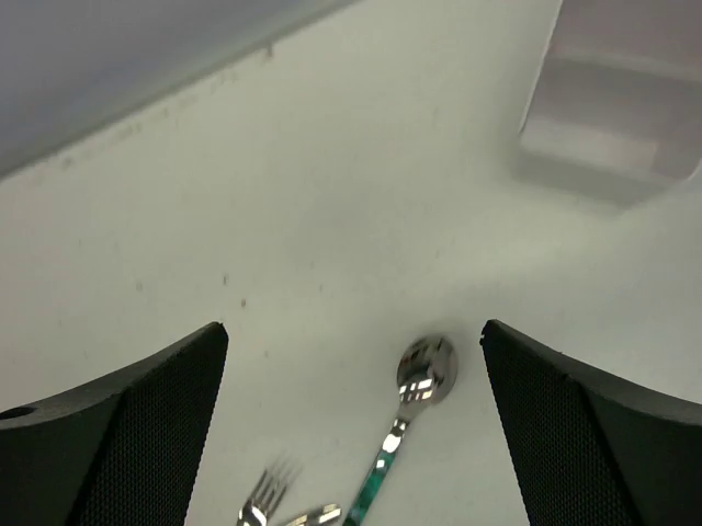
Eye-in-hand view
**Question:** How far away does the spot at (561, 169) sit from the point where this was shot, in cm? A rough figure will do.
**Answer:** 31

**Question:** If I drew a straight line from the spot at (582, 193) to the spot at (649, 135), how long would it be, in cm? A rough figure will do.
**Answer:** 5

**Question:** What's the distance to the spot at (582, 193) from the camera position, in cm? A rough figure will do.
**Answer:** 30

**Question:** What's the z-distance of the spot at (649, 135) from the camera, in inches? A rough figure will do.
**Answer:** 10

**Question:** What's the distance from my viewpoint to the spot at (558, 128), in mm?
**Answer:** 295

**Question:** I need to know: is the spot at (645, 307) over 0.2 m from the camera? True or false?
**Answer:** true

